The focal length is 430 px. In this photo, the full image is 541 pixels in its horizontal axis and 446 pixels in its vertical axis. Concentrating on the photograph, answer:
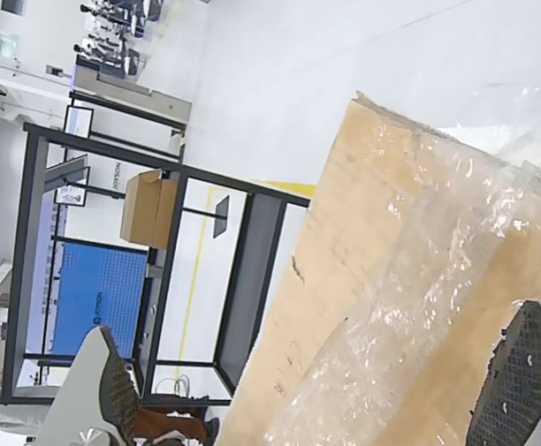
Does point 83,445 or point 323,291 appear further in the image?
point 323,291

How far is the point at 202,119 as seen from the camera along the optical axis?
379.3cm

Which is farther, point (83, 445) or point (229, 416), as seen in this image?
point (229, 416)

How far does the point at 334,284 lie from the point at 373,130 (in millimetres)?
71

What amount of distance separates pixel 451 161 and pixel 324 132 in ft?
5.89

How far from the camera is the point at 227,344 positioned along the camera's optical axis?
159.4 centimetres

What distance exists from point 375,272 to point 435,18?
4.764 feet

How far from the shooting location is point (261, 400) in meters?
0.26

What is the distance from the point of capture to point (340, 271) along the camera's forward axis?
0.20m

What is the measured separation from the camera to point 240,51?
10.489 ft

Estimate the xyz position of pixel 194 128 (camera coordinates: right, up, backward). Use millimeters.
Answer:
(-685, 799, -4019)

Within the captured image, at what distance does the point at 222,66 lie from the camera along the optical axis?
3.53m

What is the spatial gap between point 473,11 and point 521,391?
1.40m

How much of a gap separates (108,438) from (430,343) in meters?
0.10

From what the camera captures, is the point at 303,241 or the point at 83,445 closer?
the point at 83,445

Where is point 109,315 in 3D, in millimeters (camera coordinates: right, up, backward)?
(-1394, -794, -3752)

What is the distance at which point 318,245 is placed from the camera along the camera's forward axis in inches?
8.73

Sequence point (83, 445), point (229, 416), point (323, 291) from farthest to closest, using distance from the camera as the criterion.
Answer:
point (229, 416), point (323, 291), point (83, 445)

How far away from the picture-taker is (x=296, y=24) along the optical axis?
2.41 meters

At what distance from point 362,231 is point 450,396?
8.4 cm

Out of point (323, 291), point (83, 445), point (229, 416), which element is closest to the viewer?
point (83, 445)

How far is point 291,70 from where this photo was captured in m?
2.35

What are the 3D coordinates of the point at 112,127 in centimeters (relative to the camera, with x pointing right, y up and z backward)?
(-141.9, 82.3, -421.1)
